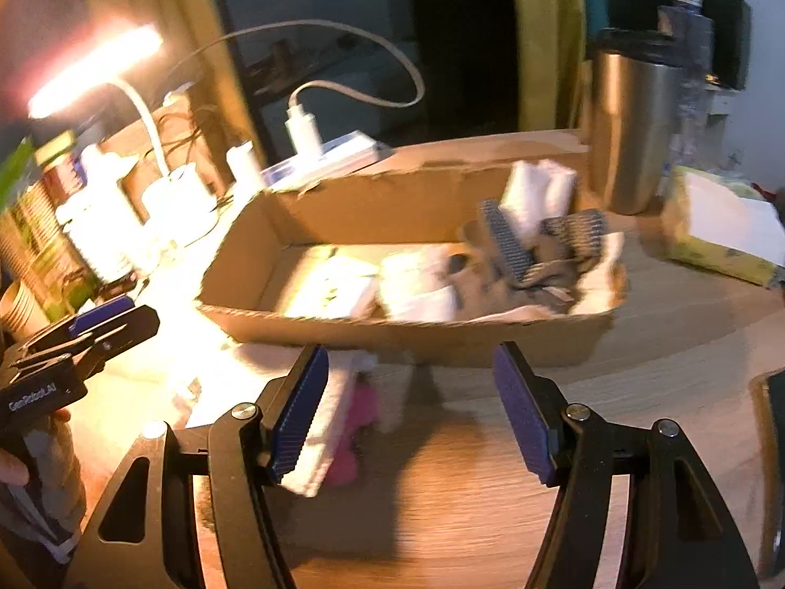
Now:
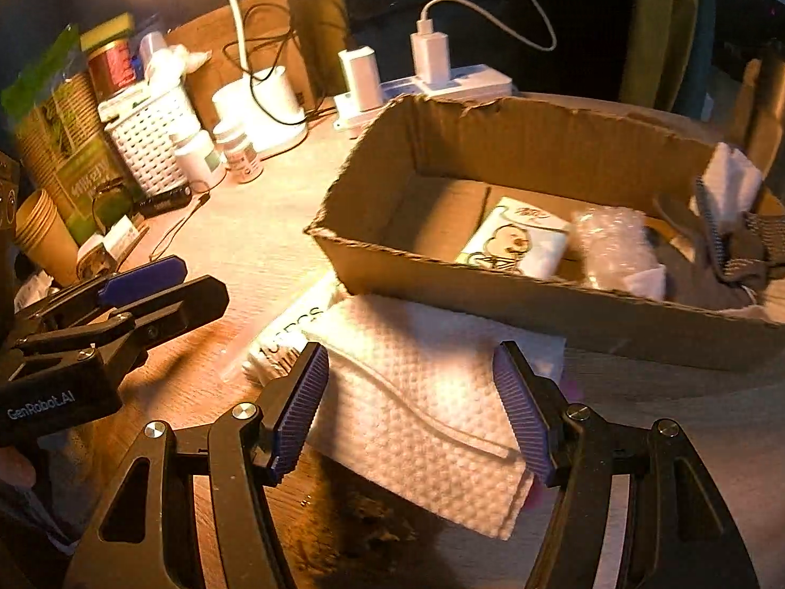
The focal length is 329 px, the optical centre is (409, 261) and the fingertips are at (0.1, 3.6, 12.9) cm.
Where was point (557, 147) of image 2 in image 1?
[375, 206]
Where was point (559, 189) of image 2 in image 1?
[387, 238]
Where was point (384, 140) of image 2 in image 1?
[248, 228]
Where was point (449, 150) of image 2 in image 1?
[301, 225]
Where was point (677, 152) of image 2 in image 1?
[476, 182]
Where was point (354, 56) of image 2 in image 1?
[238, 152]
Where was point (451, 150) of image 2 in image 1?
[302, 225]
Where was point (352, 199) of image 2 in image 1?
[226, 277]
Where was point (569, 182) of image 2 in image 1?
[392, 231]
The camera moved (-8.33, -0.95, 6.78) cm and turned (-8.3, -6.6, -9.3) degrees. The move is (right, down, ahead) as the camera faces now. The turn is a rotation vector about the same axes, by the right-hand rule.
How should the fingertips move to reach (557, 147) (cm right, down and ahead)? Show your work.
In image 1: (375, 206)
Lens distortion: too large to triangulate
Estimated depth ≈ 18.7 cm
Right of the camera ≈ 9.6 cm
Down from the camera ≈ -7.3 cm
Offset = (right, down, depth) - fingertips = (9.6, -7.3, 18.7) - (0.1, 3.6, 12.9) = (9.5, -10.9, 5.8) cm
Would closing now pinch that exact spot? no
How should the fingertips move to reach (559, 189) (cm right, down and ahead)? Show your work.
In image 1: (387, 238)
Lens distortion: too large to triangulate
Estimated depth ≈ 20.8 cm
Right of the camera ≈ 10.5 cm
Down from the camera ≈ -5.0 cm
Offset = (right, down, depth) - fingertips = (10.5, -5.0, 20.8) - (0.1, 3.6, 12.9) = (10.4, -8.6, 7.9) cm
Would closing now pinch that exact spot? no
